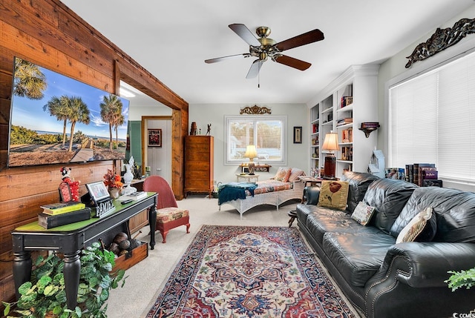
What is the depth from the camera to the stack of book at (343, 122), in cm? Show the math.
Edges: (336, 123), (352, 119)
Physical size parallel to the image plane ≈ 29.4 cm
Apparent size = √((352 − 336)² + (123 − 119)²) = 16 px
Focal length ≈ 240 px
Distance = focal length × physical size ÷ apparent size = 240 × 29.4 ÷ 16 = 441.0 cm
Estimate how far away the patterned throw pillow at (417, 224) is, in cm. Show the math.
Edges: (398, 234), (435, 234)
Physical size parallel to the image plane ≈ 26.6 cm
Apparent size = 435 − 398 = 37 px
Distance = focal length × physical size ÷ apparent size = 240 × 26.6 ÷ 37 = 172.5 cm
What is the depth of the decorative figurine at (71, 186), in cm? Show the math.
Edges: (69, 167), (68, 200)
Physical size parallel to the image plane ≈ 26.5 cm
Apparent size = √((69 − 68)² + (200 − 167)²) = 33 px
Distance = focal length × physical size ÷ apparent size = 240 × 26.5 ÷ 33 = 192.7 cm
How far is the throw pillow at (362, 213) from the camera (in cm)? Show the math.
Edges: (368, 204), (358, 223)
Physical size parallel to the image plane ≈ 23.8 cm
Apparent size = √((368 − 358)² + (223 − 204)²) = 21 px
Distance = focal length × physical size ÷ apparent size = 240 × 23.8 ÷ 21 = 272.0 cm
